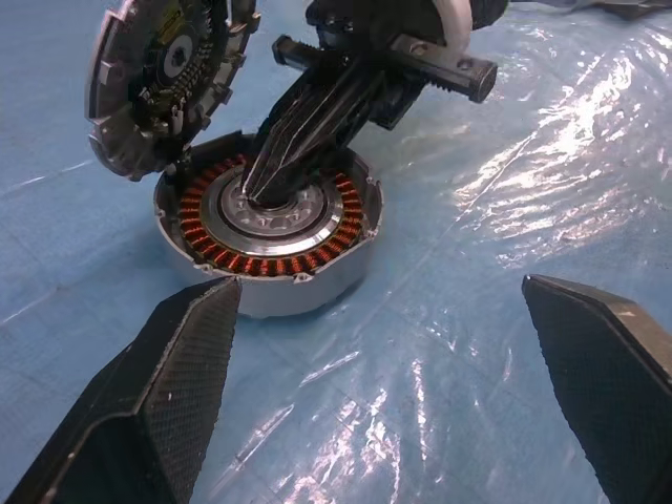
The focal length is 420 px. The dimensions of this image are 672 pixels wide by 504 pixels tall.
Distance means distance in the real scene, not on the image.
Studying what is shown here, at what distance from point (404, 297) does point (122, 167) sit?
0.12 metres

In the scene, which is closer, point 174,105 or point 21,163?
point 174,105

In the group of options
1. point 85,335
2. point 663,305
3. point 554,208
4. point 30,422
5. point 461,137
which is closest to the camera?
point 30,422

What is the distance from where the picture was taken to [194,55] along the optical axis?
0.14m

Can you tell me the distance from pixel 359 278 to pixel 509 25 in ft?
1.25

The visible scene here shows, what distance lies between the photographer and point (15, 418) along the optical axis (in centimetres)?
13.3

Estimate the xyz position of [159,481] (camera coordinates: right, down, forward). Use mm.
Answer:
(-28, 35, 63)

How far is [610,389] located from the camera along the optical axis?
0.07 meters

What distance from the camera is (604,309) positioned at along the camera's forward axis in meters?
0.07

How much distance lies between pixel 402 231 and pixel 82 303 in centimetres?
14.7

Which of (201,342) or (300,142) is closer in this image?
(201,342)

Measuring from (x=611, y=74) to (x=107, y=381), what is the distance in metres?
0.46

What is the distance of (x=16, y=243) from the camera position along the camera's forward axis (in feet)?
0.58

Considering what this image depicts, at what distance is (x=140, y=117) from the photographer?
13.0cm

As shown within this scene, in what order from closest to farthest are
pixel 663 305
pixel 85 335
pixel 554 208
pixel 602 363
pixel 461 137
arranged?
pixel 602 363
pixel 85 335
pixel 663 305
pixel 554 208
pixel 461 137

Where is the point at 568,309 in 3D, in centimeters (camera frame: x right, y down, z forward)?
(4.6, 1.1, 8.2)

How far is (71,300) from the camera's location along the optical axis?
0.534ft

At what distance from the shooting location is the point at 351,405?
0.488ft

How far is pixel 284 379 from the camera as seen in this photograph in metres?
0.15

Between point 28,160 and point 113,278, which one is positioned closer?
point 113,278

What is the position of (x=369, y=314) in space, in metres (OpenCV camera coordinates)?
(0.014, 0.025, 0.175)

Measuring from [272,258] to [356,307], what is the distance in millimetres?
44

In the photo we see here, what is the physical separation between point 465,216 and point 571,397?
5.96 inches
